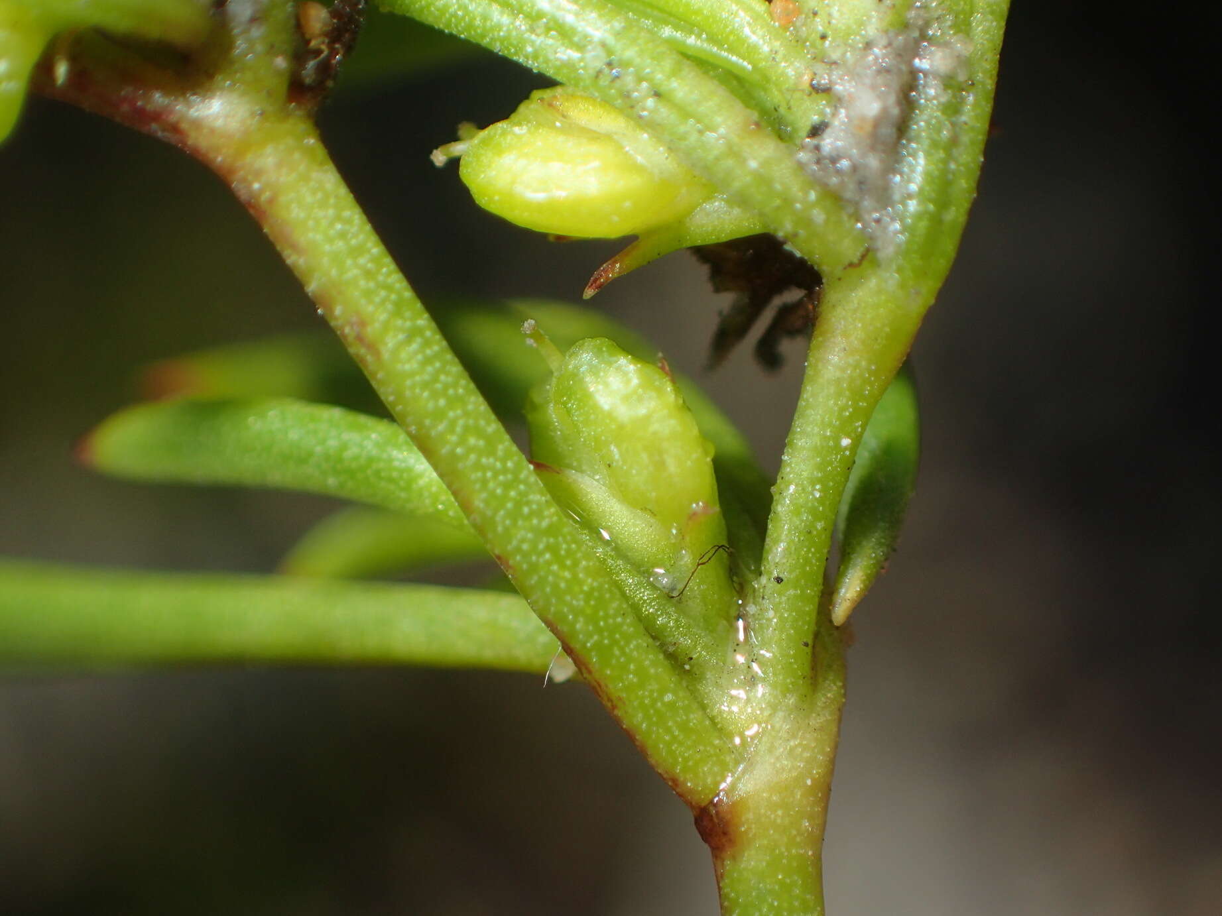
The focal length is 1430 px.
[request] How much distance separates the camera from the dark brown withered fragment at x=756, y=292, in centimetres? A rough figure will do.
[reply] Roughly 2 centimeters from the viewpoint.
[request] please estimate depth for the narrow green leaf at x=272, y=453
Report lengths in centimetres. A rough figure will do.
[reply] About 2 centimeters from the camera.
